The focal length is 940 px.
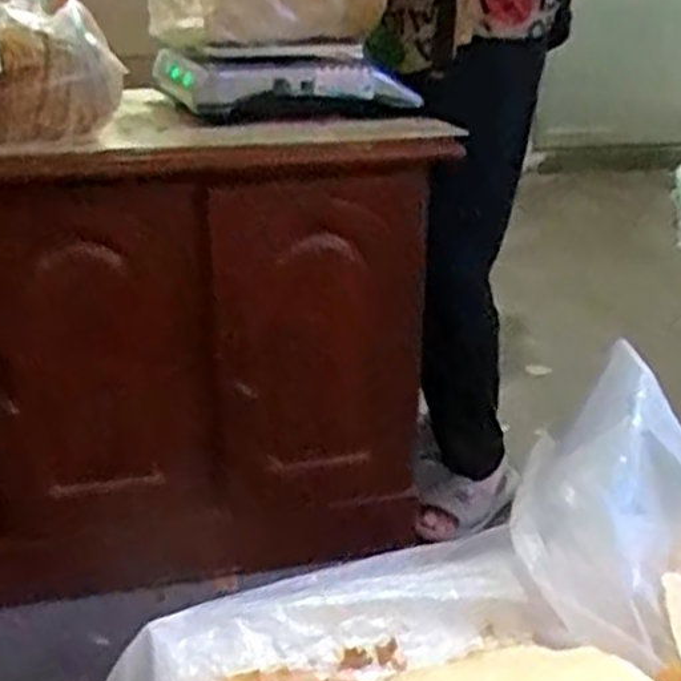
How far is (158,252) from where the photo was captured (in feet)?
4.35

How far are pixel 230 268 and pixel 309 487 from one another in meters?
0.38

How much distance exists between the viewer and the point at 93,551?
55.27 inches

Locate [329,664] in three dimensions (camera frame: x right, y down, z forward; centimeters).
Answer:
(-0.8, 21.6, 61.2)

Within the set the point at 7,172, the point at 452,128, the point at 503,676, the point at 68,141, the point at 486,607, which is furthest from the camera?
the point at 452,128

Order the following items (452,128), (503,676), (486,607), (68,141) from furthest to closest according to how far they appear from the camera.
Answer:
(452,128) > (68,141) > (486,607) > (503,676)

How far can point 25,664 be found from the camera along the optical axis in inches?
50.07

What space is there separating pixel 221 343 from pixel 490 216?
47.5cm

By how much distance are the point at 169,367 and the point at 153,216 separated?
235mm

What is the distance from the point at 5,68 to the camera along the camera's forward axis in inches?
45.11

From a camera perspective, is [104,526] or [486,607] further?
[104,526]

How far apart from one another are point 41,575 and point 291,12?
887 mm

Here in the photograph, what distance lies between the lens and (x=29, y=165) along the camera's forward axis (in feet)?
3.72

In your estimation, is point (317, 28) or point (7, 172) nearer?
point (7, 172)

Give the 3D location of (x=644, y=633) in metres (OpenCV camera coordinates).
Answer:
(0.198, 0.191, 0.598)

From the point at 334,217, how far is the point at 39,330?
0.45 m

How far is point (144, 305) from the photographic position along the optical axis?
1347mm

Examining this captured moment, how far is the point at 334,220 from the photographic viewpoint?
134.8 cm

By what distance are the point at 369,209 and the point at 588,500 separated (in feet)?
2.53

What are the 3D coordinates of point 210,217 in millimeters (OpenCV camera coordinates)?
(-177, -167, 1287)

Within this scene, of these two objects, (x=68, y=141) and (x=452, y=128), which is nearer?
(x=68, y=141)

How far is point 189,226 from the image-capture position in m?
1.31

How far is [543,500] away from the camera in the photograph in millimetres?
704
